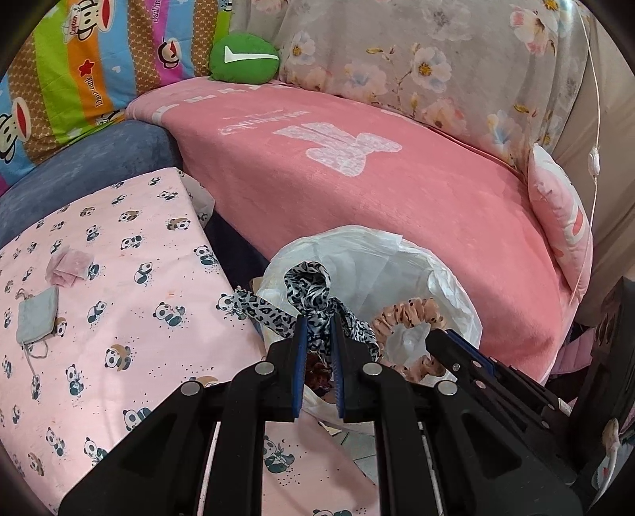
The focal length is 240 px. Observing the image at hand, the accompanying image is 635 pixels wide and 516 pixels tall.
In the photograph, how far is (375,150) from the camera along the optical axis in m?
0.485

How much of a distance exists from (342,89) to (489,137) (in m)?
0.632

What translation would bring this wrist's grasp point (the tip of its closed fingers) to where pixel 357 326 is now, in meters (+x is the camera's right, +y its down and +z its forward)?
(0.023, 0.005, 0.007)

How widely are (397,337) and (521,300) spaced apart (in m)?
0.217

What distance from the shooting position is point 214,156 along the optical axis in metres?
0.477

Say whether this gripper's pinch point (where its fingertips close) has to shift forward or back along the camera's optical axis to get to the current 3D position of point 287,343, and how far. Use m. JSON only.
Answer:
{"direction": "back", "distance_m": 0.035}

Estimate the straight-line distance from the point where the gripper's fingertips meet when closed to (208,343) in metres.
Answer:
0.134

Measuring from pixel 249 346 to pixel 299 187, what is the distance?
0.883ft

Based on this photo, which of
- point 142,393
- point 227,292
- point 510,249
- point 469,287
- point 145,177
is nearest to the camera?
point 142,393

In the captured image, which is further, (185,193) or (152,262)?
(185,193)

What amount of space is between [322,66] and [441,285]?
3.420 ft

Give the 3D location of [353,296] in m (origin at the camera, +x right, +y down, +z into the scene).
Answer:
(0.059, 0.065, 0.407)

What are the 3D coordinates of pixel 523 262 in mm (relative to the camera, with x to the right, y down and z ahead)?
(371, 8, 327)

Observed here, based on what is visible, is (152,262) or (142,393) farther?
(152,262)

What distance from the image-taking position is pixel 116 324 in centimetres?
18.7

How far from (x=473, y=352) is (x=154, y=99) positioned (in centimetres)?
110.1

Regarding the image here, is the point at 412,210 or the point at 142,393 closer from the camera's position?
the point at 142,393

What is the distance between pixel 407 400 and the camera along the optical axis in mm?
61

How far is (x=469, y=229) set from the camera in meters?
0.352

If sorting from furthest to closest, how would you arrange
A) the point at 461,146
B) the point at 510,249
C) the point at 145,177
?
the point at 461,146, the point at 145,177, the point at 510,249

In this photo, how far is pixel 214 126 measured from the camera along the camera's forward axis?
1.520ft

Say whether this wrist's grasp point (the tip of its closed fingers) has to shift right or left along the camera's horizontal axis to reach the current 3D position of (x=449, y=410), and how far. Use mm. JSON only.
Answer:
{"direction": "right", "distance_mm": 39}

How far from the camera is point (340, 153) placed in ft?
1.415

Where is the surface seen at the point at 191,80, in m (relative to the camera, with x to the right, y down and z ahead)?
(-0.586, -0.818, 0.789)

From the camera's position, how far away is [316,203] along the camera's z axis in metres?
0.387

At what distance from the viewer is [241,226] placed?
1.772 ft

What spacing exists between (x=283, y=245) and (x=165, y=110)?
61.4 cm
